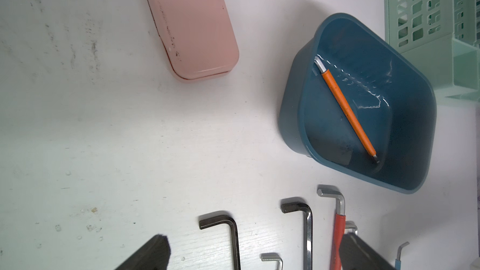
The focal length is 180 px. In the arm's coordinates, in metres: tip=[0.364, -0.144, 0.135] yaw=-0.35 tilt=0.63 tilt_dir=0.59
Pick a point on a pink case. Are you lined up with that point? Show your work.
Pink case: at (193, 28)
Spot straight below the gripper: (212, 189)
Error right in the image: about -0.025 m
Error up in the image: about 0.155 m
Image right, in the arm's axes = (cos(yaw), sin(yaw)) = (cos(-0.35), sin(-0.35)) = (0.939, -0.343)
Image up, in the arm's axes = (-sin(yaw), cos(yaw)) = (0.343, 0.939)
Move = error right * image right + error up * image up = -0.025 * (0.939, -0.343) + 0.155 * (0.343, 0.939) = (0.030, 0.154) m
New position = tip + move = (0.364, -0.144) + (0.030, 0.154) = (0.394, 0.010) m
Length of the move = sqrt(0.030^2 + 0.154^2) = 0.157 m
Lined up (within 0.02 m)? 0.157 >= 0.02, so no
